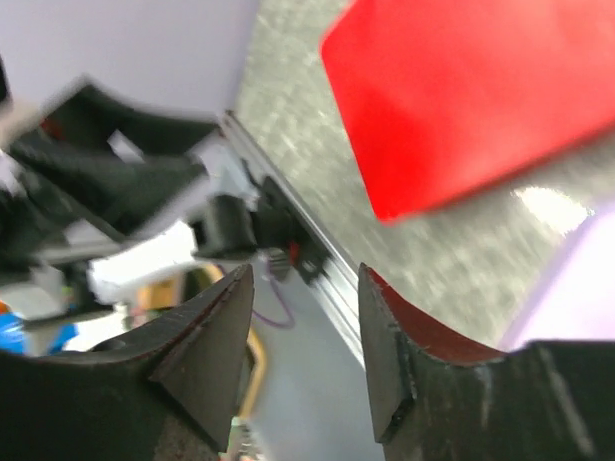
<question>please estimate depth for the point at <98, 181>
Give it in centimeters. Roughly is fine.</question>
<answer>In camera coordinates, the point at <98, 181> has a depth of 27 centimeters.</answer>
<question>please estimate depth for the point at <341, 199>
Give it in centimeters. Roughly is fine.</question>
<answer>In camera coordinates, the point at <341, 199> has a depth of 51 centimeters.</answer>
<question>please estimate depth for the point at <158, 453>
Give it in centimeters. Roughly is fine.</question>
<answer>In camera coordinates, the point at <158, 453> has a depth of 7 centimeters.</answer>
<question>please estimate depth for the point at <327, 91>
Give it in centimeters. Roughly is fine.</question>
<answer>In camera coordinates, the point at <327, 91> has a depth of 51 centimeters.</answer>
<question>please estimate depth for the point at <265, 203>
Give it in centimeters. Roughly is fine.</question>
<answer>In camera coordinates, the point at <265, 203> has a depth of 65 centimeters.</answer>
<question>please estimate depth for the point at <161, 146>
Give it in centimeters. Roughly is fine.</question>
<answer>In camera coordinates, the point at <161, 146> has a depth of 35 centimeters.</answer>
